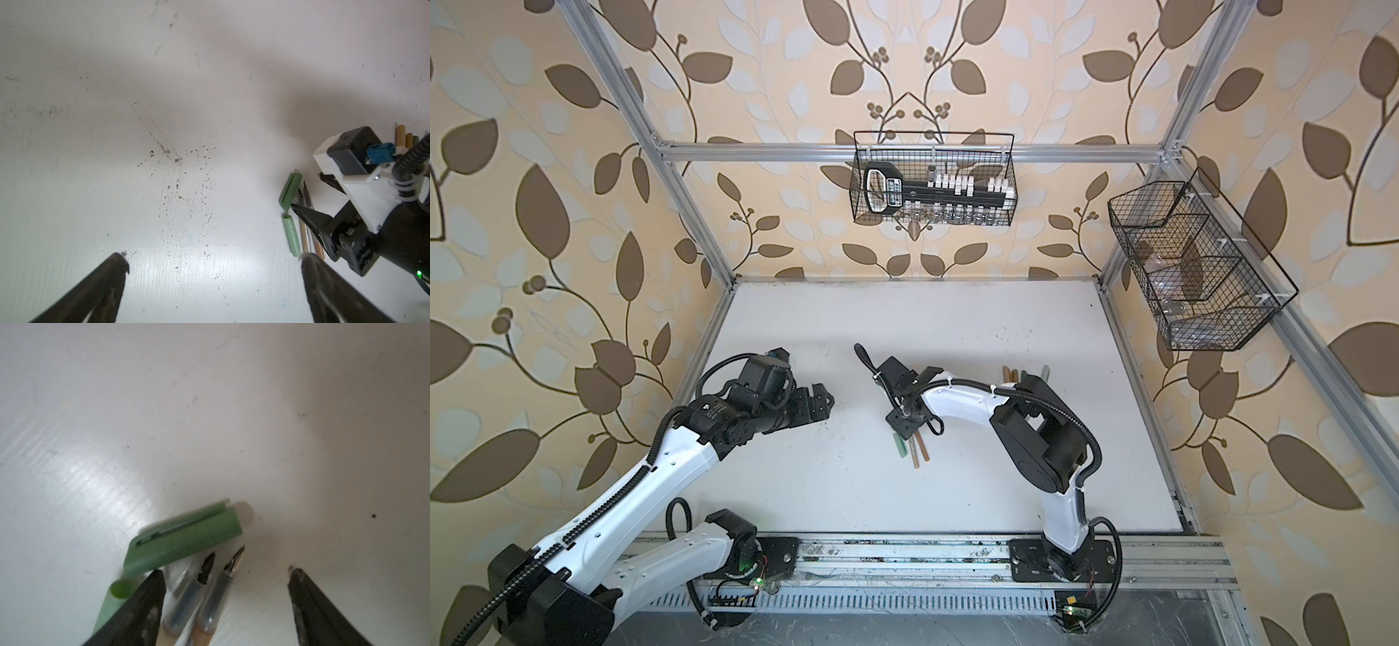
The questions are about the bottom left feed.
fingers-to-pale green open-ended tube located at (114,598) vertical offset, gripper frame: 0.1 inches down.
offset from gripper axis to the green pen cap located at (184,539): 0.8 inches to the left and 0.8 inches up.
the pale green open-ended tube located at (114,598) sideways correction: 2.1 inches to the left.
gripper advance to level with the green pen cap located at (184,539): 0.2 inches.
